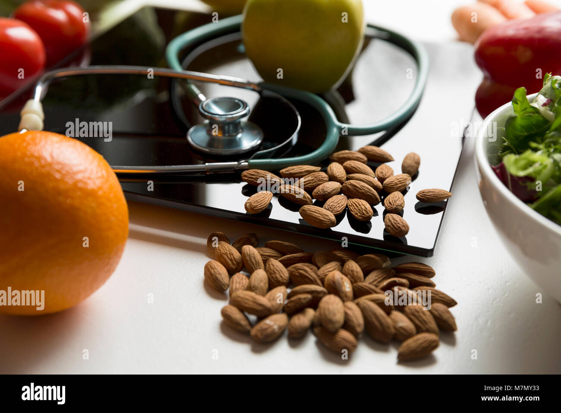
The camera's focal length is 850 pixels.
How much distance separates the camera from the pile of almond seen at [325, 295] in centimetres?
46.0 cm.

Would a 12 cm slot accommodate the stethoscope chest piece widthwise? (yes/no)
Yes.

how long is the pile of almond seen at [325, 295]
In centimetres, please.
13.6 cm.

Roughly how long would you say the almond seen at [251, 303] is in centimetres?
2.2 cm.

How far is the pile of almond seen at [325, 295] to the almond seen at [251, 303] in centimetres?
4.0 cm.

